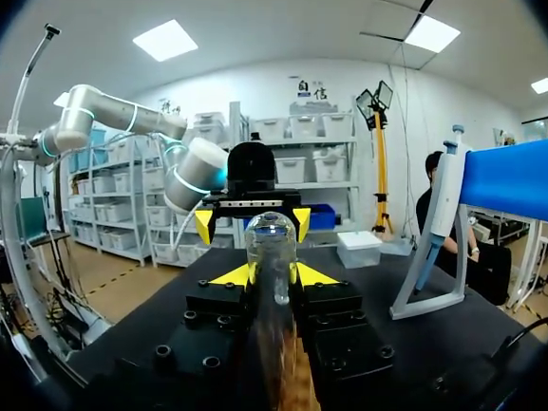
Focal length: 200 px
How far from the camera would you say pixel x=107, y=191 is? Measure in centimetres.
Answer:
about 221.0 cm
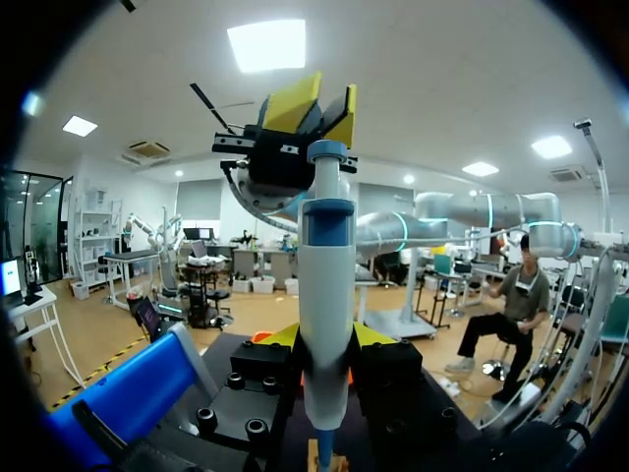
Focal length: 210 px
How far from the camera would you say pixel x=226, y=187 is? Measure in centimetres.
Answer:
about 509.1 cm
